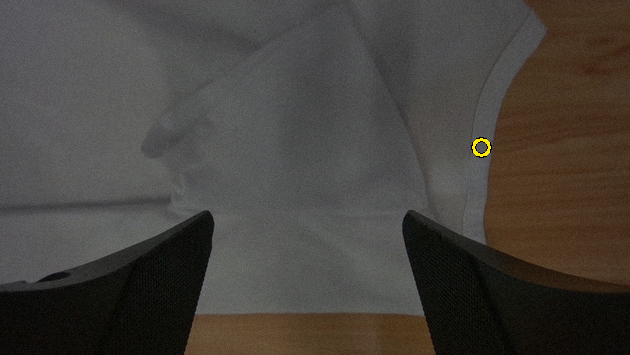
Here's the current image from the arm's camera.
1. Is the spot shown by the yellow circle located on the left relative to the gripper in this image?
no
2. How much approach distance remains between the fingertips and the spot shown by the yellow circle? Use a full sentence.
The approach depth from the fingertips to the spot shown by the yellow circle is about 0.062 m.
